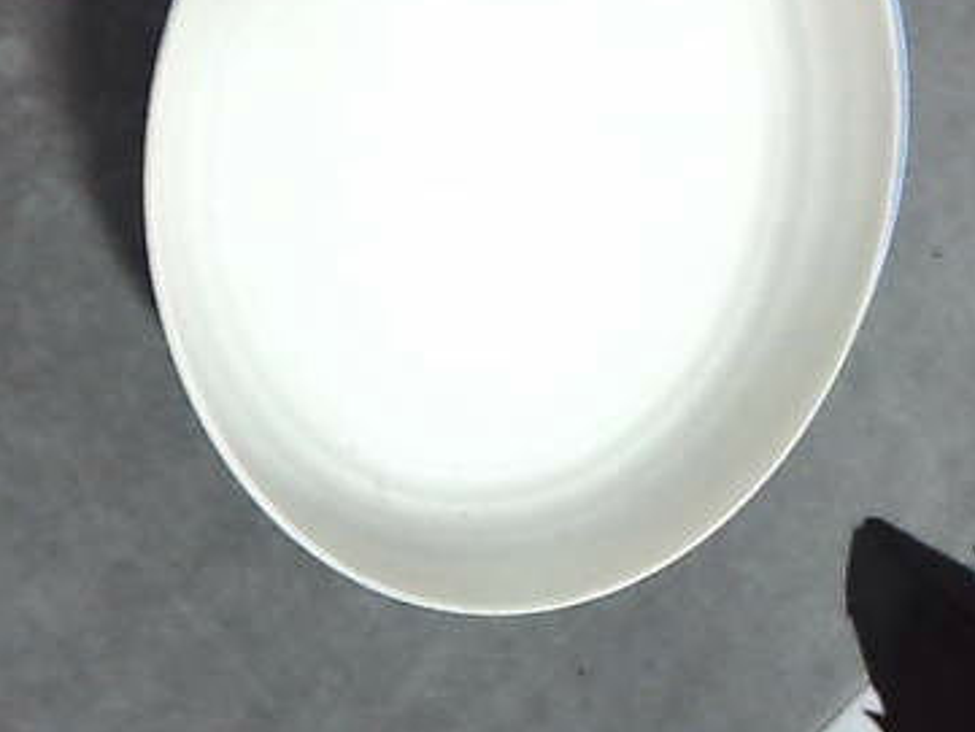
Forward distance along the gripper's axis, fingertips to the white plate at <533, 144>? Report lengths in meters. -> Approximately 0.184 m
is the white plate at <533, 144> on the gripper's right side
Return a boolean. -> True
